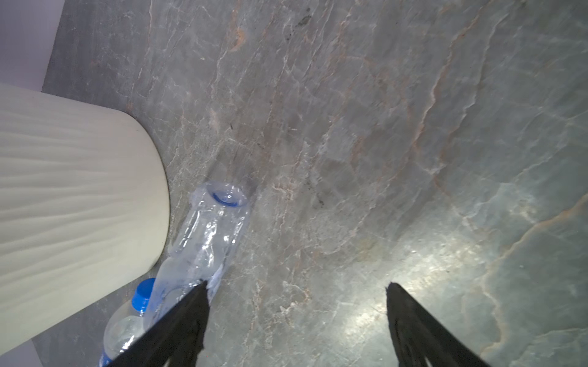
To line up with the blue-capped bottle at [127, 327], the gripper should sidestep left.
best vertical move in the frame to get away from the blue-capped bottle at [127, 327]: up
The correct sideways move for the gripper to line up with the bin at [80, 190] is to the left.
